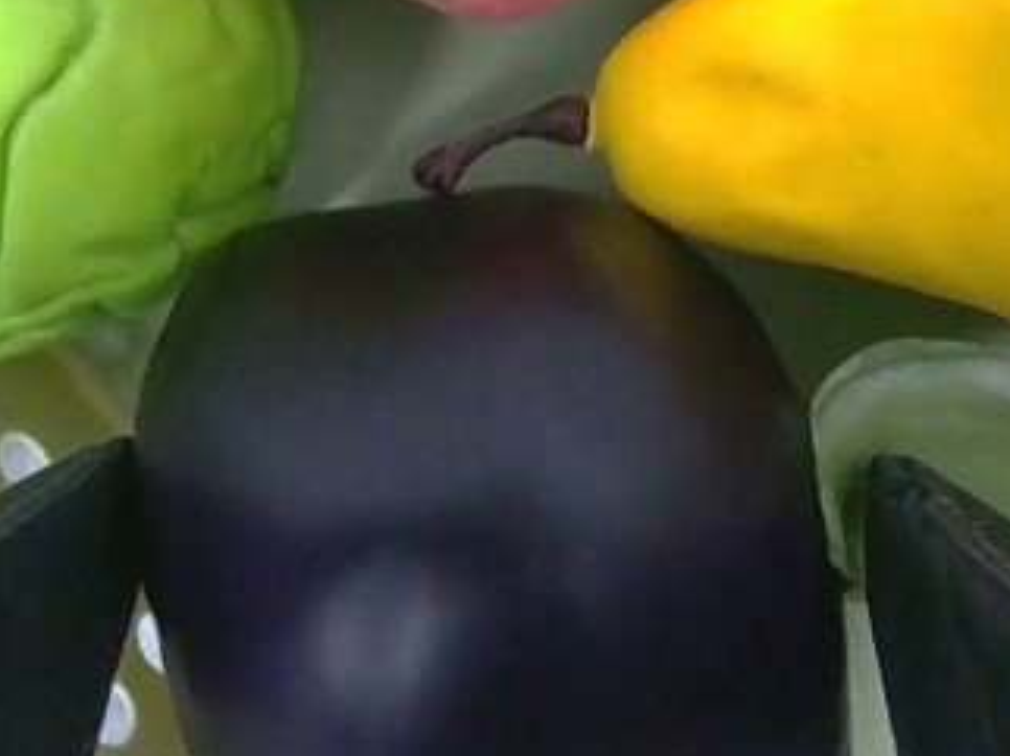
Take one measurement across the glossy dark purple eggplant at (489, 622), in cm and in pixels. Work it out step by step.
Physical size ≈ 6.6 cm
Endpoints: (155, 622), (842, 622)
Size in the image = 842 - 155 = 687 px
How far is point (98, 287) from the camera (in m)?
0.138
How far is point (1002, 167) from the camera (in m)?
0.117
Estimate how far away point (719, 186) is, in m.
0.133
